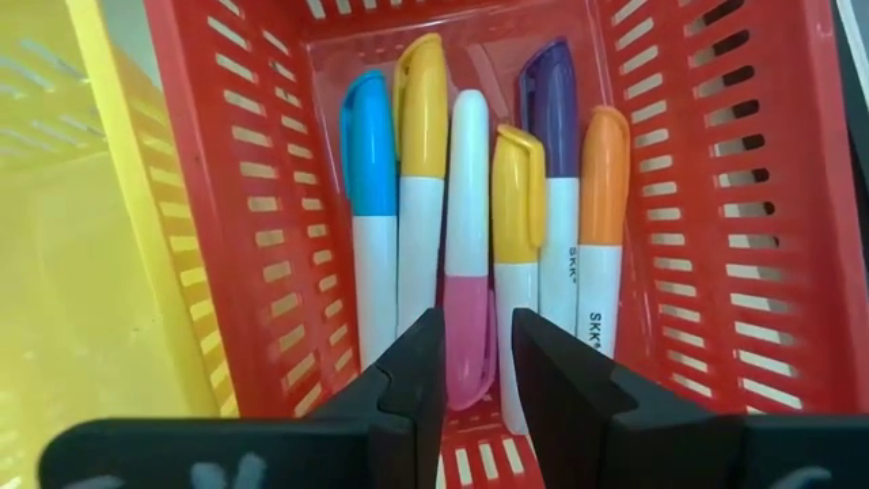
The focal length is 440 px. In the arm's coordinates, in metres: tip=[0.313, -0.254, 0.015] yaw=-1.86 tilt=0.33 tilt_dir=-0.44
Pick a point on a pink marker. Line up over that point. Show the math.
Pink marker: at (467, 245)
Spot straight below the gripper: (472, 313)
Error right in the picture ≈ -0.001 m
Error up in the picture ≈ 0.018 m
Picture right, in the arm's axes = (cos(yaw), sin(yaw)) = (cos(-1.86), sin(-1.86)) = (-0.285, -0.958)
Picture up, in the arm's axes = (-sin(yaw), cos(yaw)) = (0.958, -0.285)
Move = error right · picture right + error up · picture up = -0.001 · (-0.285, -0.958) + 0.018 · (0.958, -0.285) = (0.018, -0.004) m
New position = tip + move = (0.313, -0.254) + (0.018, -0.004) = (0.331, -0.258) m
Length of the move = √(0.018² + (-0.004)²) = 0.018 m
Lined up before the move (within 0.02 m)? 0.018 < 0.02, so yes
